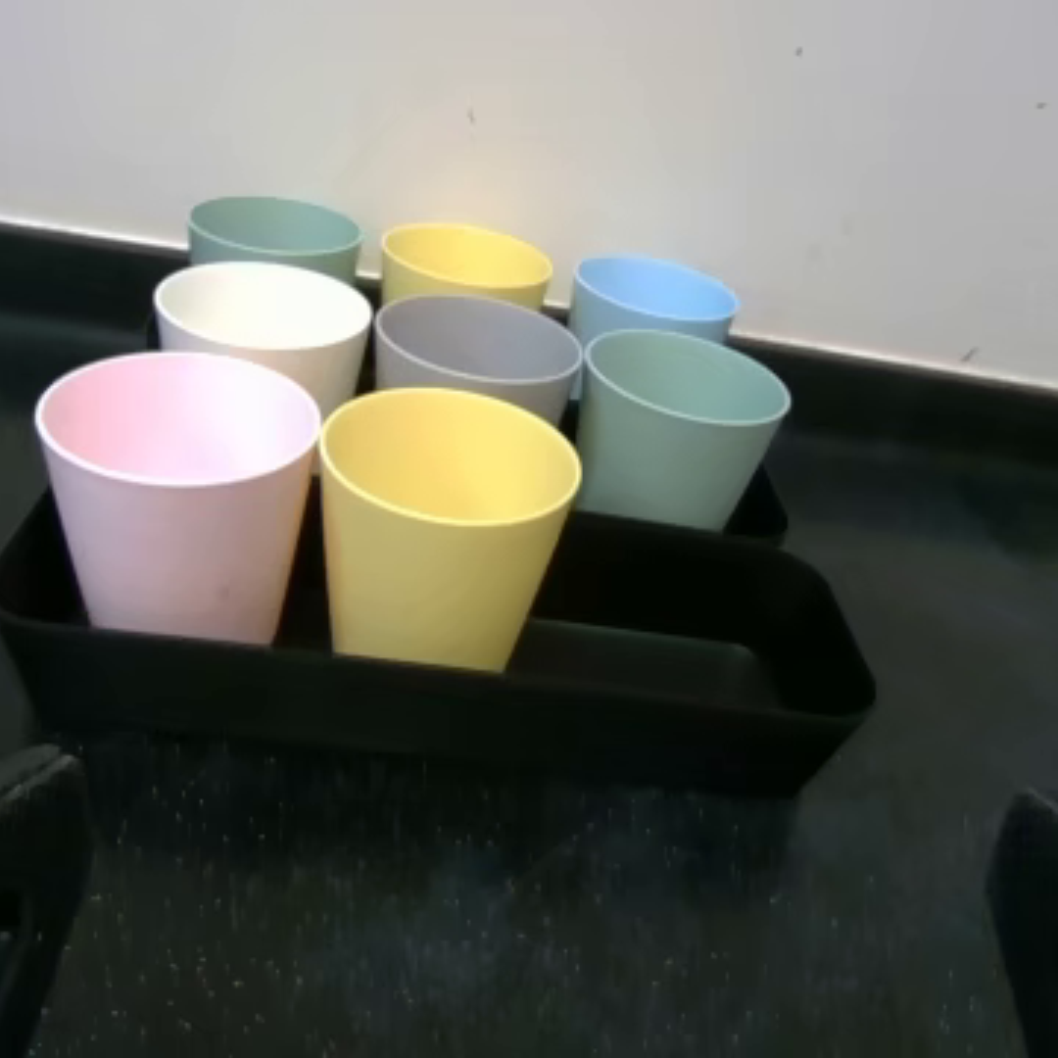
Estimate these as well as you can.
**Imagine someone sliding the black tray located at <677, 665> over to the yellow cup located at <448, 468>. Right or left, in the image?
A: right
B: left**
B: left

**In this wrist-camera shot, is the green cup located at <697, 451> to the right or the left of the yellow cup located at <448, 468>?
A: left
B: right**
B: right

**Is the yellow cup located at <448, 468> too wide for a parallel gripper with a 3.8 centimeters stroke?
A: Yes
B: No**
A: Yes

